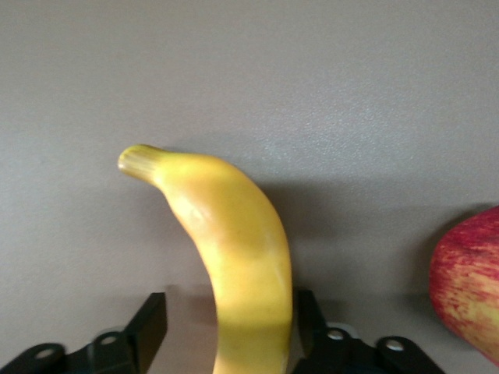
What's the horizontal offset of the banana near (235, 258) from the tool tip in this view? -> Right by 0.4 centimetres
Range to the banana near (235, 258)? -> 11.9 centimetres
